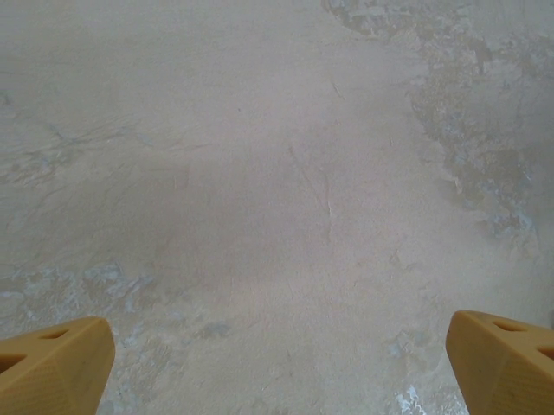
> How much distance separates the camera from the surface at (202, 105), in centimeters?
27.1 cm.
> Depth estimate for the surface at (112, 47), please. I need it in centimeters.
27.7 cm.
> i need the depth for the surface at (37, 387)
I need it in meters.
0.067 m.
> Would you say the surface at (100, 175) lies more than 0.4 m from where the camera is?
No.
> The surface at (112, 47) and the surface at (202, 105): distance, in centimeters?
9.1 cm.
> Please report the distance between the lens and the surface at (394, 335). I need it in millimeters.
230 mm.
